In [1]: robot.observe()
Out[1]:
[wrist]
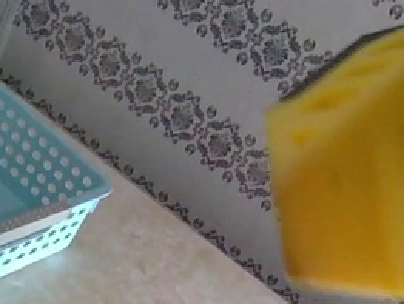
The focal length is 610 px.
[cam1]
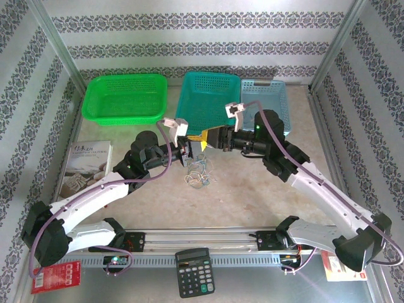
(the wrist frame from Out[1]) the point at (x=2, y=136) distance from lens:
58.9 cm
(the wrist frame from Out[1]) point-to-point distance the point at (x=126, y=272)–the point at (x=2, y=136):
17.6 cm
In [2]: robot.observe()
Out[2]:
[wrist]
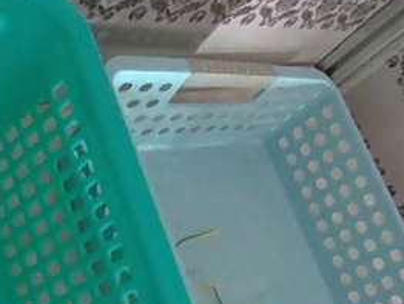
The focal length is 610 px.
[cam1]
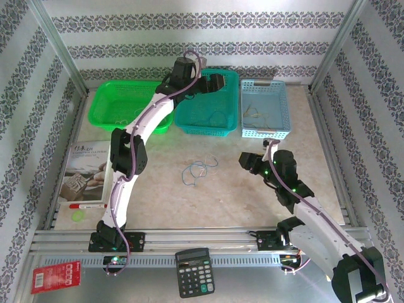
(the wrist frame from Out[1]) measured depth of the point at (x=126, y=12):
77.0 cm
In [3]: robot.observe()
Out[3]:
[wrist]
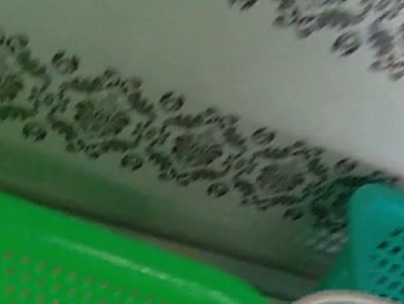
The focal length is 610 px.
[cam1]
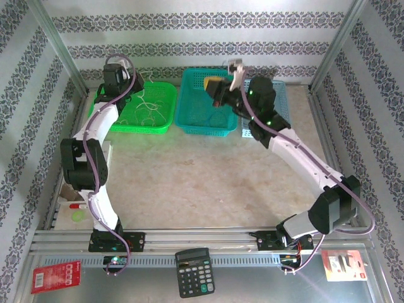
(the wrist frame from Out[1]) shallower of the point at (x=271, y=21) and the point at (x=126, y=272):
the point at (x=126, y=272)
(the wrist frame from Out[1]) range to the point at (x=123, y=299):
54.9 cm
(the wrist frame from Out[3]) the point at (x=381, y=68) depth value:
31.7 cm
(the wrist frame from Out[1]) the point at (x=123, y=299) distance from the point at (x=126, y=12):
37.8 cm
